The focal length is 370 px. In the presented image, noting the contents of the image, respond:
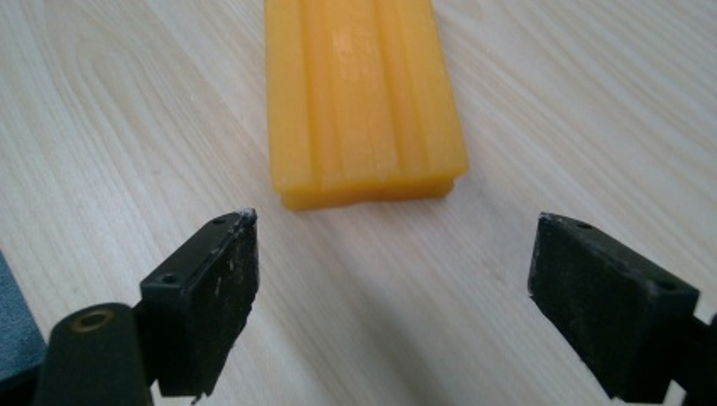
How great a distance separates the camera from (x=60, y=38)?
0.18m

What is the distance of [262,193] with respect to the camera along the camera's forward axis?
0.16 meters

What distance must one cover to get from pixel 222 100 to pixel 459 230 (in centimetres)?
12.4

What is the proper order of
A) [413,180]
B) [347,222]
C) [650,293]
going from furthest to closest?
[347,222], [413,180], [650,293]

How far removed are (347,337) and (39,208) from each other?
140 millimetres

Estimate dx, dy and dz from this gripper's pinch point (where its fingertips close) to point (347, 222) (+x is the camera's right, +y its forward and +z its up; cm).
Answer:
(-1.3, 4.4, -0.2)

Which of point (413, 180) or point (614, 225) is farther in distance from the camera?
point (614, 225)

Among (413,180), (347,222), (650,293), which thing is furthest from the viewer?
(347,222)

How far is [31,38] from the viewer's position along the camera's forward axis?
0.18m

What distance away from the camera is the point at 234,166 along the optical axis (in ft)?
0.53

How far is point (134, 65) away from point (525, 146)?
0.625 feet

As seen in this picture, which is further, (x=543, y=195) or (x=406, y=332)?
(x=543, y=195)

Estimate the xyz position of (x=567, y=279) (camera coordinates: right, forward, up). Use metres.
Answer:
(0.046, 0.081, -0.017)

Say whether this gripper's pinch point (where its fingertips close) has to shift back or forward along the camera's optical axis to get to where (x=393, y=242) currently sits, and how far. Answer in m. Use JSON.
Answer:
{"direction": "forward", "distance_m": 0.043}

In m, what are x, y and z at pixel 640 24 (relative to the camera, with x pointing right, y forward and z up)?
(0.152, 0.196, 0.096)

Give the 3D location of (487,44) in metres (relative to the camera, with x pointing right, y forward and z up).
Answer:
(0.067, 0.188, 0.081)

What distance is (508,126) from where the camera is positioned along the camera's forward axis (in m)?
0.17

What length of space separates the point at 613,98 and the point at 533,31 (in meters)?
0.05

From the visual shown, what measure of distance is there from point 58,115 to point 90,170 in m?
0.03

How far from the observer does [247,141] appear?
166 mm

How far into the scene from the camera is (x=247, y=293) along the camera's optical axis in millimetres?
88

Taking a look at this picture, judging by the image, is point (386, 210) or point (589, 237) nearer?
point (589, 237)

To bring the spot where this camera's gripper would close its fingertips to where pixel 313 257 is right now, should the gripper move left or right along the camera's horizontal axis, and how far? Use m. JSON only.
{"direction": "left", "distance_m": 0.027}

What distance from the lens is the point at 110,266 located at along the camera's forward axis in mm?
148

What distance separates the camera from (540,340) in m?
0.14

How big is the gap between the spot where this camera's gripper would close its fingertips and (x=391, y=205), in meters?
0.05
